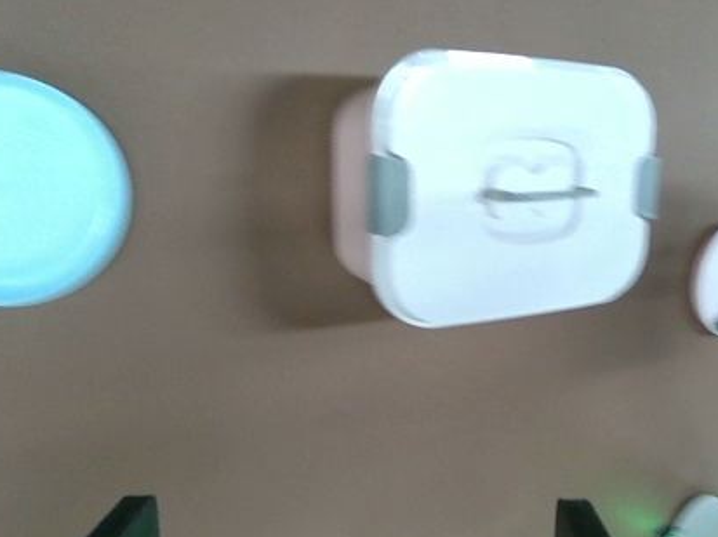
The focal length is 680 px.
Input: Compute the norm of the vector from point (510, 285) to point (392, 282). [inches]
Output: 5.2 inches
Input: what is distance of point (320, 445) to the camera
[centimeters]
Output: 74.0 centimeters
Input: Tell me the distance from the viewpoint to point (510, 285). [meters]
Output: 0.634 meters
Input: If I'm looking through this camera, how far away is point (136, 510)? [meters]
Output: 0.143 meters
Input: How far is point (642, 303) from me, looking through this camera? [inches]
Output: 37.3 inches
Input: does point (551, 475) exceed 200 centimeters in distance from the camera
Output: no
